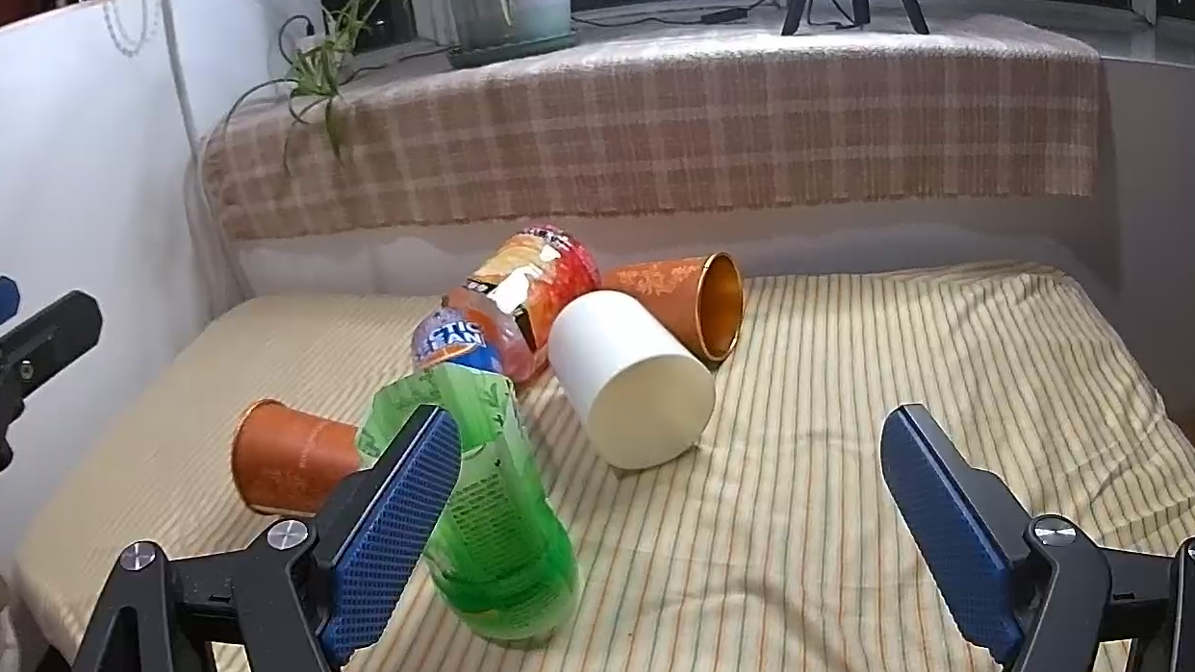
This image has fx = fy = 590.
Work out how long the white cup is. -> 0.110 m.
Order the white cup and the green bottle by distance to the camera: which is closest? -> The green bottle.
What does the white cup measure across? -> 0.066 m.
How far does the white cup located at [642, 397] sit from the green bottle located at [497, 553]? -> 0.119 m.
